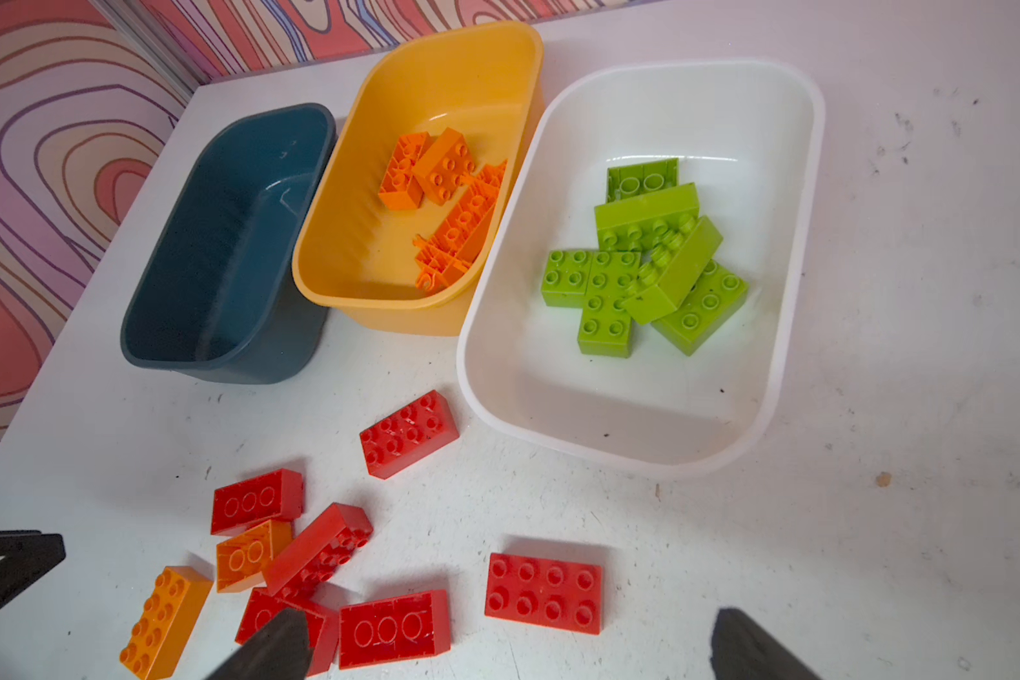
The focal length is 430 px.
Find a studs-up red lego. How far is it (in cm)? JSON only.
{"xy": [548, 593], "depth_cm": 23.7}
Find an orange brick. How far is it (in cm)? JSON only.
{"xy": [152, 652], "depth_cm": 30.3}
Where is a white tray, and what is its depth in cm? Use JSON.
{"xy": [664, 415], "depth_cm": 26.5}
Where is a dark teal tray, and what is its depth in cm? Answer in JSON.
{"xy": [221, 321], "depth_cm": 42.6}
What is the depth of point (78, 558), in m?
0.38
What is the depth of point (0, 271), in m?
0.51
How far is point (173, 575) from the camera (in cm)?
32.1
